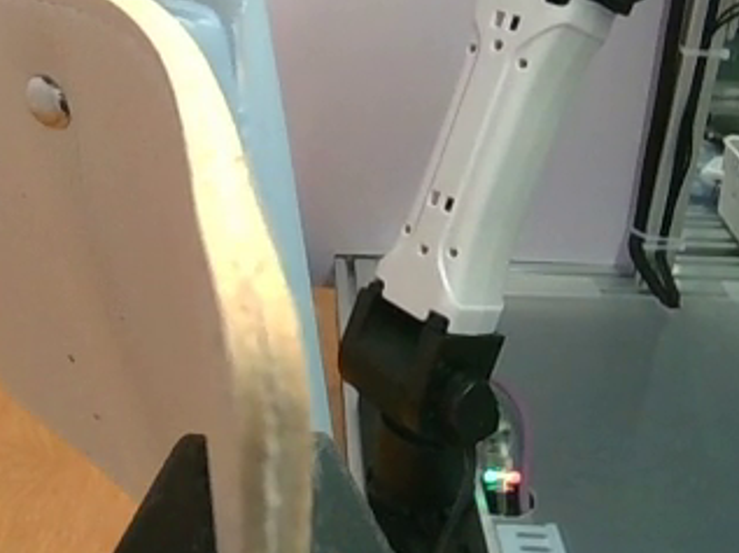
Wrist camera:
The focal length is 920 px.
For this photo, is the spot at (350, 537) or the spot at (646, 285) closer to the camera? the spot at (350, 537)
Does the gap between the lens and the spot at (3, 54) exceed 14 cm? Yes or no? no
Estimate the distance that separates the spot at (618, 533) and the spot at (350, 537). 58.1 cm
What depth would a depth sensor at the camera report for the spot at (439, 204)? 50.6 cm
Work out how far the spot at (516, 213) is from the camera's viewpoint. 51.0 cm
